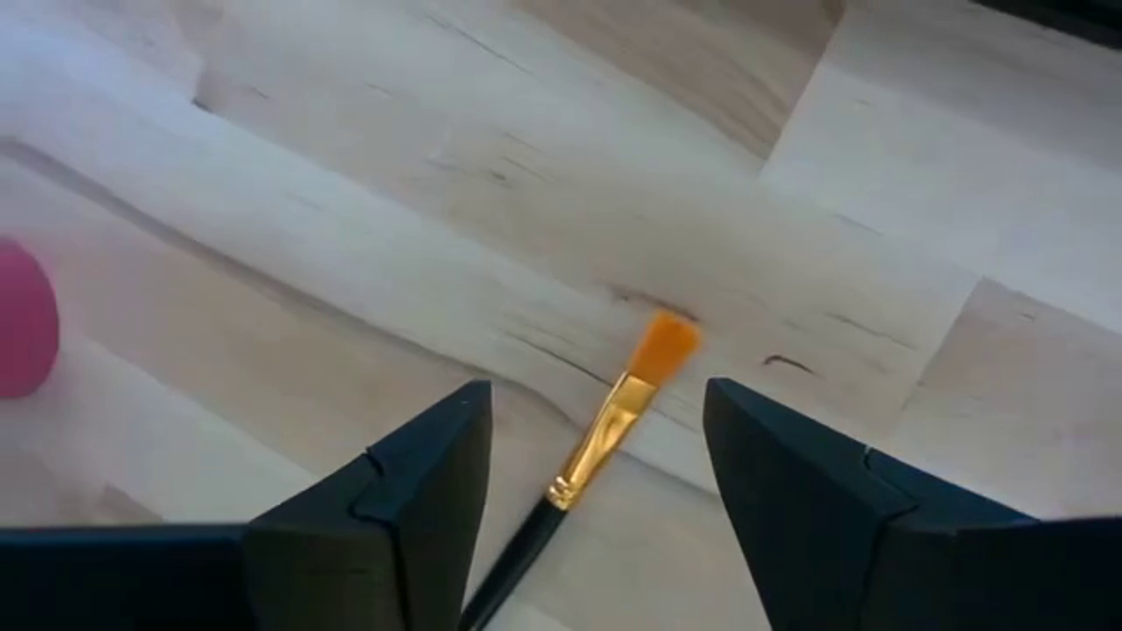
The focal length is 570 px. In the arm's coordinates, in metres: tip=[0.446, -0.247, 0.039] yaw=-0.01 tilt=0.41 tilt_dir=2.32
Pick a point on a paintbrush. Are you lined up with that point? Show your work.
Paintbrush: at (672, 339)
Spot straight below the gripper: (642, 375)
Error right in the picture ≈ 0.007 m
Error up in the picture ≈ 0.009 m
Picture right, in the arm's axes = (cos(yaw), sin(yaw)) = (cos(-0.01), sin(-0.01)) = (1.000, -0.010)
Picture up, in the arm's axes = (-sin(yaw), cos(yaw)) = (0.010, 1.000)
Move = error right × picture right + error up × picture up = 0.007 × (1.000, -0.010) + 0.009 × (0.010, 1.000) = (0.007, 0.009) m
Target = tip + move = (0.446, -0.247) + (0.007, 0.009) = (0.453, -0.238) m
Length of the move = √(0.007² + 0.009²) = 0.011 m
Lined up (within 0.02 m)? 0.011 < 0.02, so yes
